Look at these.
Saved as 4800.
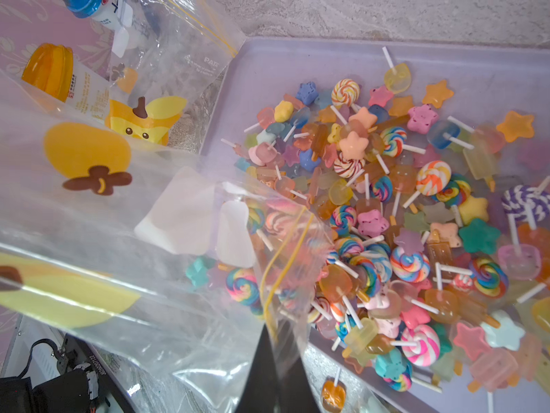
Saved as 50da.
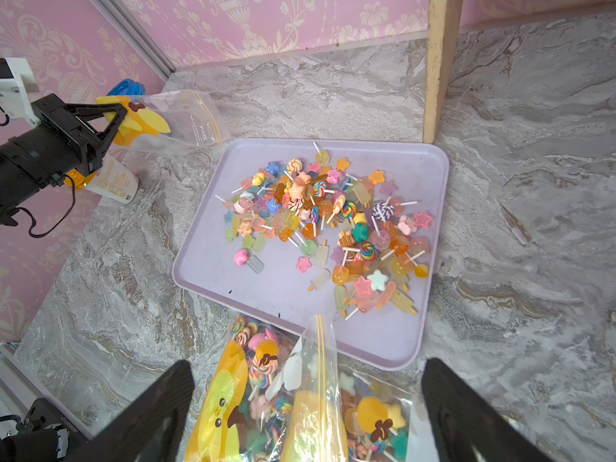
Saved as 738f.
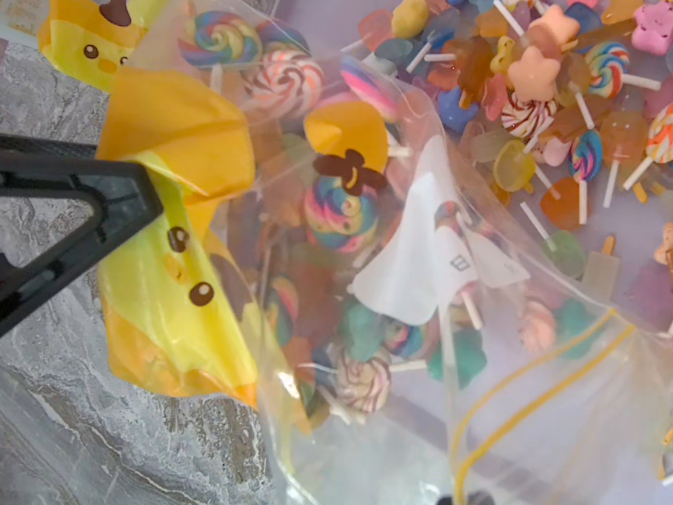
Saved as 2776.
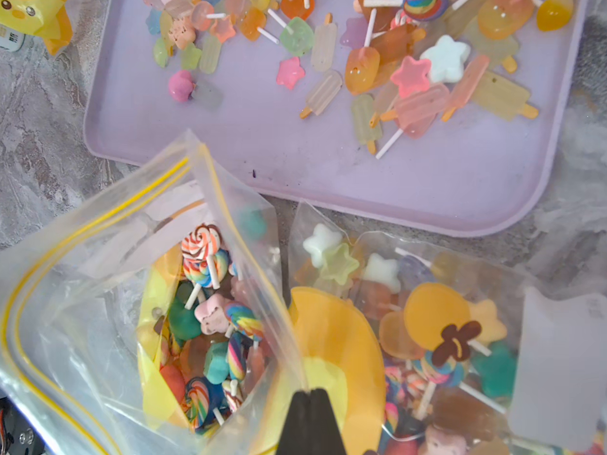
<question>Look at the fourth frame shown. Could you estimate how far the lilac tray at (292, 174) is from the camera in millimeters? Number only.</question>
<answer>221</answer>
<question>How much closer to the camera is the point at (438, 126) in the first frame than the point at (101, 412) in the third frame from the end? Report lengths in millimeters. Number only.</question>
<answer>201</answer>
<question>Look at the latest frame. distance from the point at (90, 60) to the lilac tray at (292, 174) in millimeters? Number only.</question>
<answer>297</answer>
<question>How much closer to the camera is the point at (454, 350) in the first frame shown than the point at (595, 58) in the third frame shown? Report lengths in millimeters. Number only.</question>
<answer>35</answer>
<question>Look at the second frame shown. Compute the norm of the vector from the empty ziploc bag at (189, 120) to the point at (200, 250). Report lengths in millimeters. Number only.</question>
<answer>215</answer>
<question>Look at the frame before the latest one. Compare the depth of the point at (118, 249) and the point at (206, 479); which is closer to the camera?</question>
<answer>point at (118, 249)</answer>
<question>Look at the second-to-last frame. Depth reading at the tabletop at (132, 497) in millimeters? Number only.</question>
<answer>378</answer>
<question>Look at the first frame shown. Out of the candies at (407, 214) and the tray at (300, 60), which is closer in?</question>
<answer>candies</answer>
